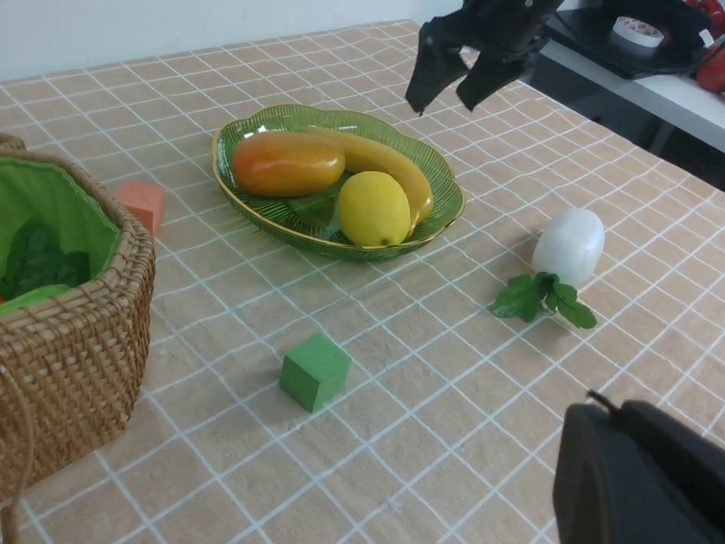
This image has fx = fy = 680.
Seen from the camera, pixel (x=318, y=323) lies at a depth of 52 cm.
Between pixel (x=196, y=360) and pixel (x=367, y=38), the more distant from the lens is pixel (x=367, y=38).
A string stretched from pixel (x=367, y=38) to pixel (x=263, y=434) would measure 71 cm.
Relative to the camera, pixel (x=184, y=380) sits at a depth of 46 cm.
Pixel (x=263, y=434) has a depth from the camera of 44 cm.
Pixel (x=701, y=267) sits 71 cm from the camera.
Looking through the camera, pixel (x=628, y=396) is about 54 cm away.
